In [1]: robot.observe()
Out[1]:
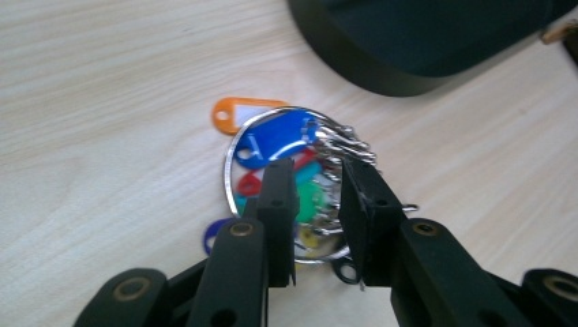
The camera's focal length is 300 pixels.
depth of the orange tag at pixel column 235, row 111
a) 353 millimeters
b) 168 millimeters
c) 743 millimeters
b) 168 millimeters
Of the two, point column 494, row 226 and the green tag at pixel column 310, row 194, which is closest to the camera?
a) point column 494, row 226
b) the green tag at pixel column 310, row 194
b) the green tag at pixel column 310, row 194
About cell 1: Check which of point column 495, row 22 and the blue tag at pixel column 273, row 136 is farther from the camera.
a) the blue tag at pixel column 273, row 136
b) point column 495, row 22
b) point column 495, row 22
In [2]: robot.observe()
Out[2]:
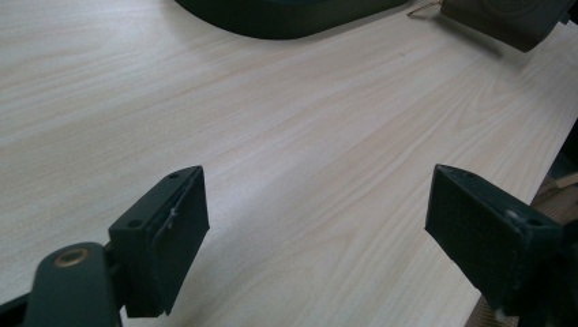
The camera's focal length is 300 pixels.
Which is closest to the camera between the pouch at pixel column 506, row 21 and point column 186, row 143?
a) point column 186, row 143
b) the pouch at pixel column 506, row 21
a) point column 186, row 143
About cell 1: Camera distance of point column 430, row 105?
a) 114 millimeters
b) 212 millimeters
b) 212 millimeters
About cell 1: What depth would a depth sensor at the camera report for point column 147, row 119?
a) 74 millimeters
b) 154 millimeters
b) 154 millimeters
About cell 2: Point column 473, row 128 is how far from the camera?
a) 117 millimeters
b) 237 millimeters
b) 237 millimeters
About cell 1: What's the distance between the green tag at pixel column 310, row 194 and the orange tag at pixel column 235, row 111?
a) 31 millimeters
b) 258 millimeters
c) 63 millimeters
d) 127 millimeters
c) 63 millimeters
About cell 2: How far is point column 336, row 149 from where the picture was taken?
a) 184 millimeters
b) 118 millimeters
a) 184 millimeters
